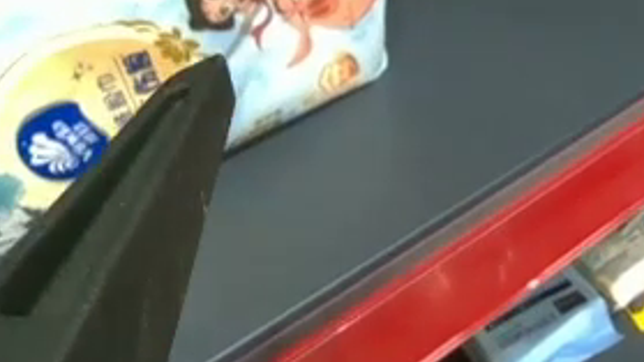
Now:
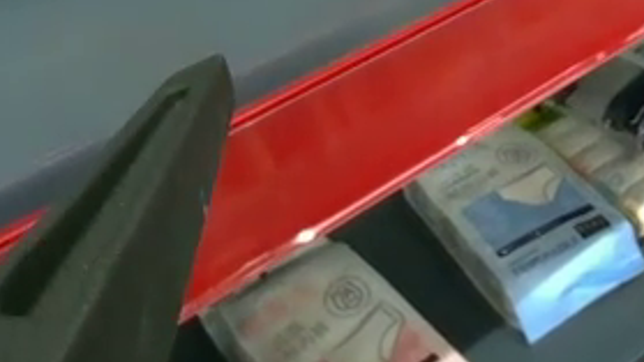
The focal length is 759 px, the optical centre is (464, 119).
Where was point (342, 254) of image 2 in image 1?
hidden
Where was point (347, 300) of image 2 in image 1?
out of view
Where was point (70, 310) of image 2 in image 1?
on the gripper
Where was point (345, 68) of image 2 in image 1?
[379, 297]
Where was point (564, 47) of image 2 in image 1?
[542, 253]
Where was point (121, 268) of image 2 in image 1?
on the gripper
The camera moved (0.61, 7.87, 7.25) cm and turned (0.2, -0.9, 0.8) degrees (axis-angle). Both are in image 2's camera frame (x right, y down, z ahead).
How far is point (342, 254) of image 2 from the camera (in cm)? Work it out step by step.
In image 1: hidden, so can't triangulate
Depth ≈ 61.0 cm
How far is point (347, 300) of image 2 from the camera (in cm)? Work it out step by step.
In image 1: out of view, so can't triangulate
Depth ≈ 57.8 cm
